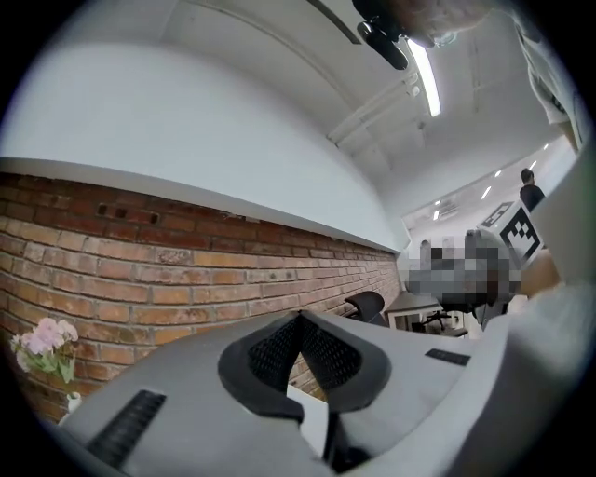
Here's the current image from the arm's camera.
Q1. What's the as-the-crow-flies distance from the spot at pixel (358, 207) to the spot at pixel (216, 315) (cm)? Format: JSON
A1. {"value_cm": 132.8}

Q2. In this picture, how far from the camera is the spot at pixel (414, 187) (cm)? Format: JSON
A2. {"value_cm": 221.0}

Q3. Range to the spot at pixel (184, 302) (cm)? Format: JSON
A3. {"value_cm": 33.2}

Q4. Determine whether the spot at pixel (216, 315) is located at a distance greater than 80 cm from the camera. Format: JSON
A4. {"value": false}

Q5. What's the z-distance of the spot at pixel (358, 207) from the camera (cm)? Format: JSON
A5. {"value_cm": 126.1}

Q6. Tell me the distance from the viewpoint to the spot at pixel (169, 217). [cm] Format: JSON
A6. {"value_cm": 37.5}

